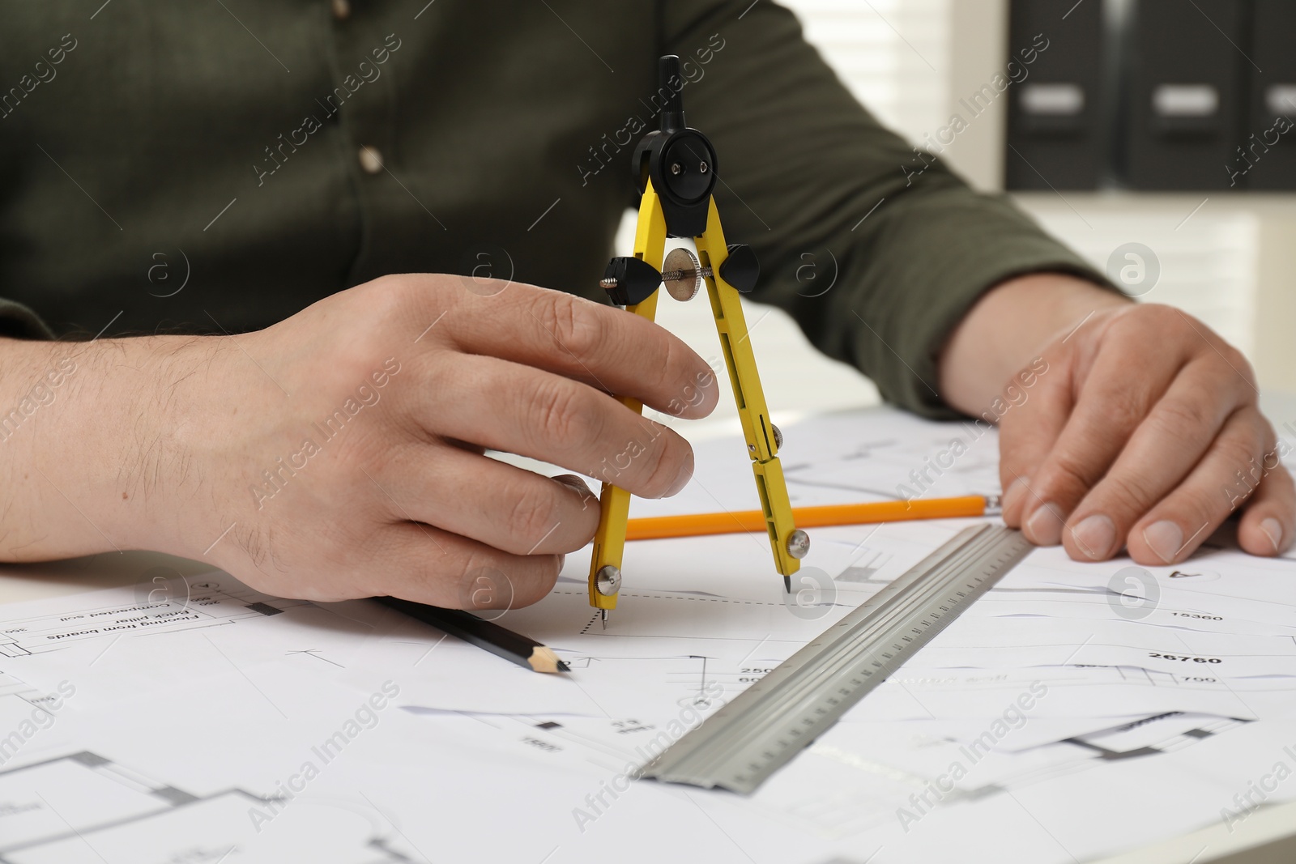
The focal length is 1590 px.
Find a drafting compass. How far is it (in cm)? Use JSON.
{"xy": [684, 276], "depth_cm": 45.2}
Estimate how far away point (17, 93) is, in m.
0.69
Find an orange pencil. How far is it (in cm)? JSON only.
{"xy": [810, 516], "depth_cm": 57.8}
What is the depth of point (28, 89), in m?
0.69
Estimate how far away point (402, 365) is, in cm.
44.2
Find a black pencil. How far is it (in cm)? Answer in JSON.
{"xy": [481, 634], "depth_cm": 45.7}
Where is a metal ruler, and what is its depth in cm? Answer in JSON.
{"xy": [837, 665], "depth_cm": 43.5}
